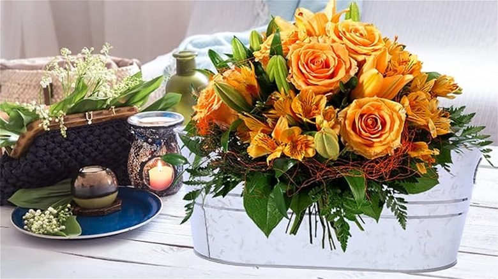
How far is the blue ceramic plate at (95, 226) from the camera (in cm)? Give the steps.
Opposite edges: (19, 230), (162, 201)
Real size ≈ 23.2 cm
Size in pixels = √((162 - 19)² + (230 - 201)²) = 146 px
Focal length ≈ 700 px
Distance = focal length × real size / size in pixels = 700 × 23.2 / 146 = 111.2 cm
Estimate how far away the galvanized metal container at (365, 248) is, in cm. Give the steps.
Opposite edges: (194, 250), (469, 206)
Real size ≈ 36.3 cm
Size in pixels = √((469 - 194)² + (250 - 206)²) = 278 px
Distance = focal length × real size / size in pixels = 700 × 36.3 / 278 = 91.4 cm
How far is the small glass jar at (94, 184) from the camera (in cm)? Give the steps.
Opposite edges: (71, 187), (118, 187)
Real size ≈ 7.4 cm
Size in pixels = 118 - 71 = 47 px
Distance = focal length × real size / size in pixels = 700 × 7.4 / 47 = 110.2 cm
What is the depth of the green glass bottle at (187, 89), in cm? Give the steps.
Opposite edges: (194, 51), (180, 113)
Real size ≈ 12.6 cm
Size in pixels = √((194 - 180)² + (113 - 51)²) = 64 px
Distance = focal length × real size / size in pixels = 700 × 12.6 / 64 = 137.8 cm
